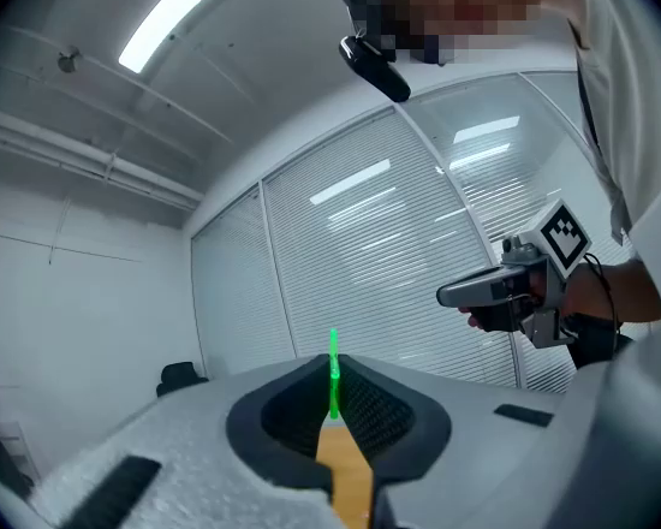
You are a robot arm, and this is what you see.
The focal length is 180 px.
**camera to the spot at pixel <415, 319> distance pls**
76.4 centimeters.

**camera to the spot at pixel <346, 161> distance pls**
102.9 centimeters.

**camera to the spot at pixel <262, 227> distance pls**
122.2 centimeters.

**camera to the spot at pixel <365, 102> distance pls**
104.0 centimeters.

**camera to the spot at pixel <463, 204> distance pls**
72.8 centimeters.

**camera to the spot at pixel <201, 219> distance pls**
163.2 centimeters.

